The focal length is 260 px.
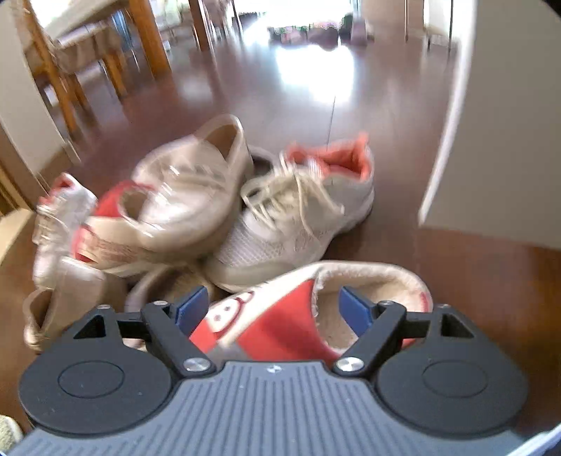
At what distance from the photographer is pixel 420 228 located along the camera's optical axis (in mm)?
326

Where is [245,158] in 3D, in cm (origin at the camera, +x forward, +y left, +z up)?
(36.5, 4.3, 9.7)

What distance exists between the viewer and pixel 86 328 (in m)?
0.066

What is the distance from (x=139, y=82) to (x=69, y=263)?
1336mm

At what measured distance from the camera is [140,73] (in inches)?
50.53

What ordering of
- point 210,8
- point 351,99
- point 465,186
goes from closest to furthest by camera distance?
point 465,186, point 351,99, point 210,8

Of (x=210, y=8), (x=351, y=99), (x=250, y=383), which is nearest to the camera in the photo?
(x=250, y=383)

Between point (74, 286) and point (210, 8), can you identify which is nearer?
point (74, 286)

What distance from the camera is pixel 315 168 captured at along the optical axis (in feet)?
0.920

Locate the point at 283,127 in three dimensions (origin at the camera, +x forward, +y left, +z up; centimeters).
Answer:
(53.4, -1.6, 21.1)

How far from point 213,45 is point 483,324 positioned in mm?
1962

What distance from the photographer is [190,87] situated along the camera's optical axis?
835 mm

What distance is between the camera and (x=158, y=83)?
994mm

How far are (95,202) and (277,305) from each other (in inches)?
18.95

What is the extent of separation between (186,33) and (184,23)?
0.244m

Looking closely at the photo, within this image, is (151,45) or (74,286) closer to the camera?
(74,286)

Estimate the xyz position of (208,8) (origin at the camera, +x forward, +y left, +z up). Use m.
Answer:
(1.636, 0.592, 1.913)

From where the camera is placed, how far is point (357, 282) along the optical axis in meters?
0.234

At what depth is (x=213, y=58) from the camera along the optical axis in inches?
44.85

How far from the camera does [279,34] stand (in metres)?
1.298

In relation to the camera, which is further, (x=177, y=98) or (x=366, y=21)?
(x=366, y=21)

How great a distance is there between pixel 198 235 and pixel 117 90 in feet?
4.120

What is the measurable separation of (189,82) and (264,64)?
308mm
